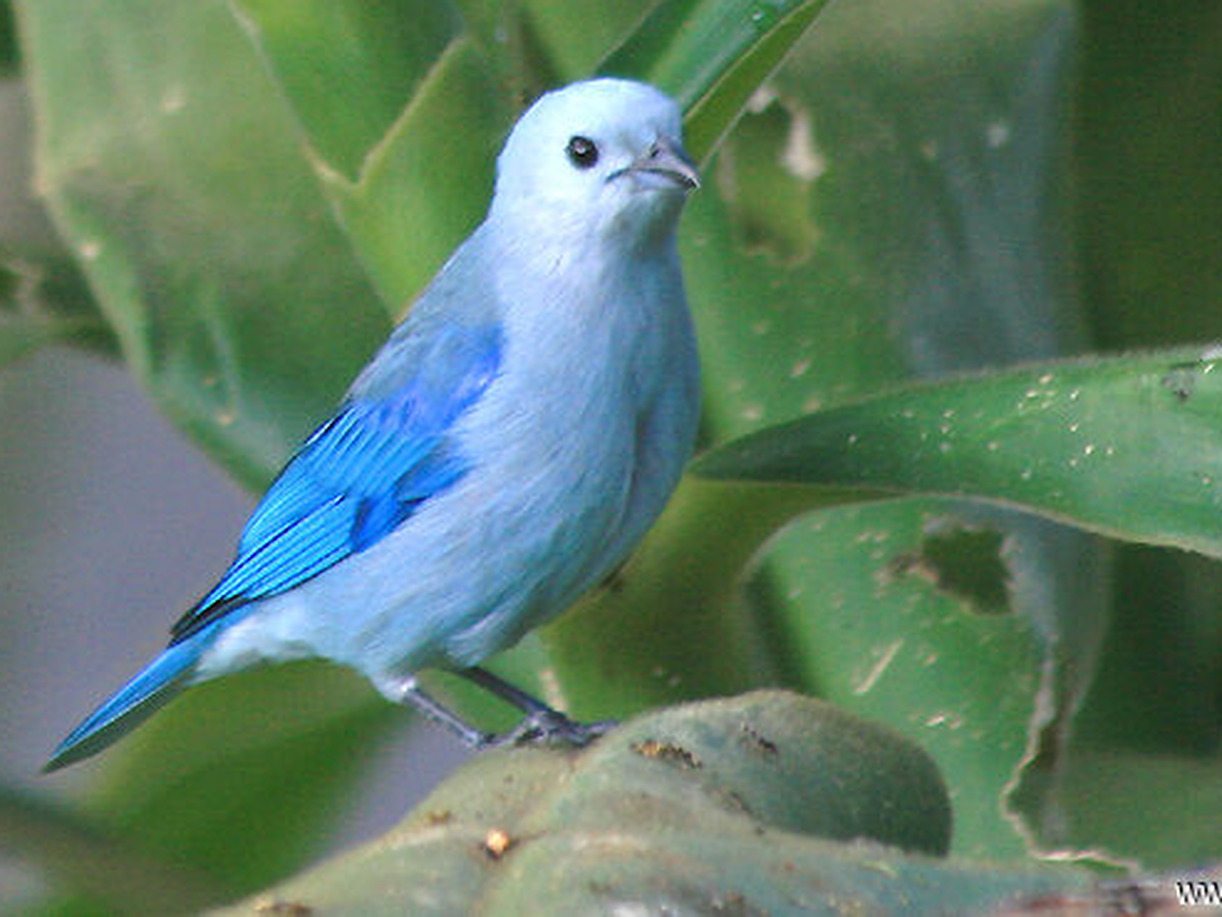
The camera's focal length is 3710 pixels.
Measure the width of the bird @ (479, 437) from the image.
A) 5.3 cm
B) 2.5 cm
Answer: A
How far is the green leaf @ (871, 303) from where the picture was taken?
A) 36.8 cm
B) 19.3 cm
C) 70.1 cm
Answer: C
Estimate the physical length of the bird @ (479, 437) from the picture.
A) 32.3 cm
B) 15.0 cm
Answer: B
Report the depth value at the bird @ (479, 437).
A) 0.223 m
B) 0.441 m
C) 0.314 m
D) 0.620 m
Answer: D
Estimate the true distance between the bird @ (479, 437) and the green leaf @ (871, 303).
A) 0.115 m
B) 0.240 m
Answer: A
